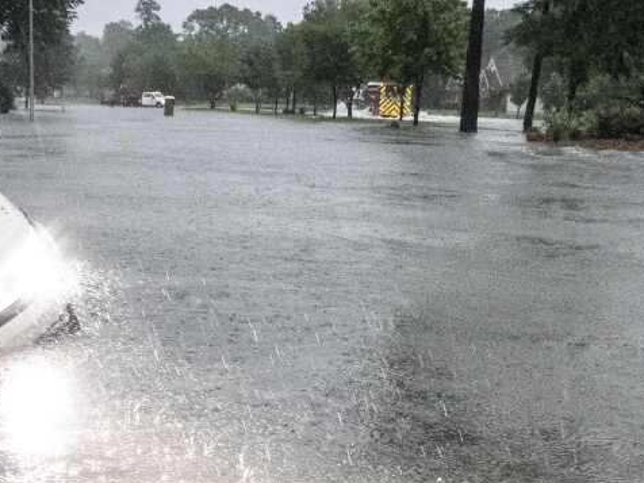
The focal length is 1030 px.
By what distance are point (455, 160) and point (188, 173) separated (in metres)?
7.96

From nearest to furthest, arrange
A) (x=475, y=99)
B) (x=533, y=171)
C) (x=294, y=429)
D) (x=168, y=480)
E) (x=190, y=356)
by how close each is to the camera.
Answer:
(x=168, y=480) → (x=294, y=429) → (x=190, y=356) → (x=533, y=171) → (x=475, y=99)

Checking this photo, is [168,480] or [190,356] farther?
[190,356]

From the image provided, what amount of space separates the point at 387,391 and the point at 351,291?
8.18 feet

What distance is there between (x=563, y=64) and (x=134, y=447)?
39219mm

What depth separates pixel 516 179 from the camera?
59.8ft

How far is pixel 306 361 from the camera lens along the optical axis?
5200 mm

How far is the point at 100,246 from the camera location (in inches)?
348

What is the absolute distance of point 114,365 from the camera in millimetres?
4868

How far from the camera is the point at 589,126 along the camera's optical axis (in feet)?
109

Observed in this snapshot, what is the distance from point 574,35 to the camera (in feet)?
129

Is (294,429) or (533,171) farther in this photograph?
(533,171)

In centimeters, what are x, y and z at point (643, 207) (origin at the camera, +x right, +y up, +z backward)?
(406, 40, -1396)

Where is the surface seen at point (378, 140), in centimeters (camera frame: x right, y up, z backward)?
(170, 320, -3380)

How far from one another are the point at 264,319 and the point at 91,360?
57.2 inches

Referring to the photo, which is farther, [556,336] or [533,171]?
[533,171]

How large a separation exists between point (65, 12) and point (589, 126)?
43.8 meters

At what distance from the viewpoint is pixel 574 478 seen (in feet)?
12.3

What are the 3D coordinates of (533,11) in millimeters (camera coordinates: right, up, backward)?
(7704, 8475, -40485)

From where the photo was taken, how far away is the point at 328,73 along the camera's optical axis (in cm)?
6371

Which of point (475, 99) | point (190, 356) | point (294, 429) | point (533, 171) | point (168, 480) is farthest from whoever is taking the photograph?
point (475, 99)

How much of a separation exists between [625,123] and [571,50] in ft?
24.4

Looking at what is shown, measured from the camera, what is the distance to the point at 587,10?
39.1 m
